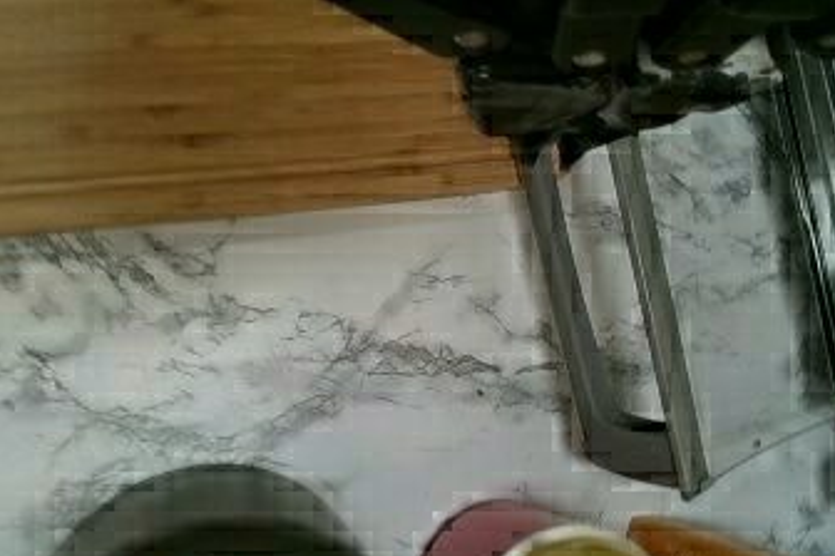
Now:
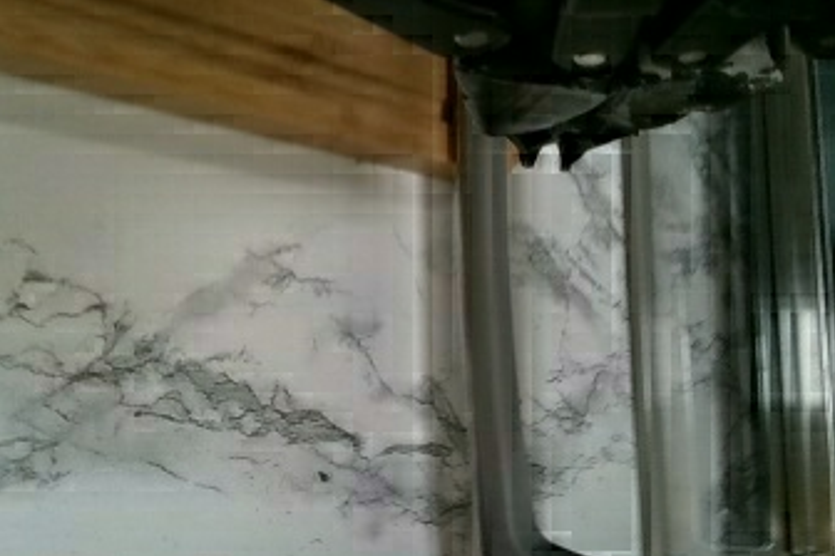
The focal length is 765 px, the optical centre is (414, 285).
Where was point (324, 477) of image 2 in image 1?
[480, 393]
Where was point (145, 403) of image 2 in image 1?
[372, 367]
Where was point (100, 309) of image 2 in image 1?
[338, 323]
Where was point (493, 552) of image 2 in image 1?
[587, 421]
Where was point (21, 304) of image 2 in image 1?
[301, 329]
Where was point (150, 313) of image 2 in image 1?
[364, 320]
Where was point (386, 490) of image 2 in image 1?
[522, 395]
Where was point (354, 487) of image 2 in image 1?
[500, 396]
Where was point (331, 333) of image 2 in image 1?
[468, 308]
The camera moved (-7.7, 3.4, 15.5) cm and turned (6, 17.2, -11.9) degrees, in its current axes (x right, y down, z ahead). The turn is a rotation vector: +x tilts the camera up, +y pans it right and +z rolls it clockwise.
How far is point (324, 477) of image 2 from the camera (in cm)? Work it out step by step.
Same point in image 1: (480, 393)
Lens distortion: small
Without the rotation = (480, 393) rotated by (-6, -17.2, 11.9) degrees = (214, 467)
Shift in x = 214 - 324 = -110 px
Pixels from centre = 214 - 414 = -200 px
Depth = (focal length · move right - pixels from centre · move ahead) / shift = (765 · (-7.7) - (-200) · 15.5) / (-110) = (-5890.5 - (-3100)) / (-110) = -2790.5 / (-110) = 25.4 cm
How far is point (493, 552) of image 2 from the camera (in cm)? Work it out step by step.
Same point in image 1: (587, 421)
Lens distortion: small
Without the rotation = (587, 421) rotated by (-6, -17.2, 11.9) degrees = (317, 512)
Shift in x = 317 - 493 = -176 px
Pixels from centre = 317 - 414 = -97 px
Depth = (focal length · move right - pixels from centre · move ahead) / shift = (765 · (-7.7) - (-97) · 15.5) / (-176) = (-5890.5 - (-1503.5)) / (-176) = -4387 / (-176) = 24.9 cm
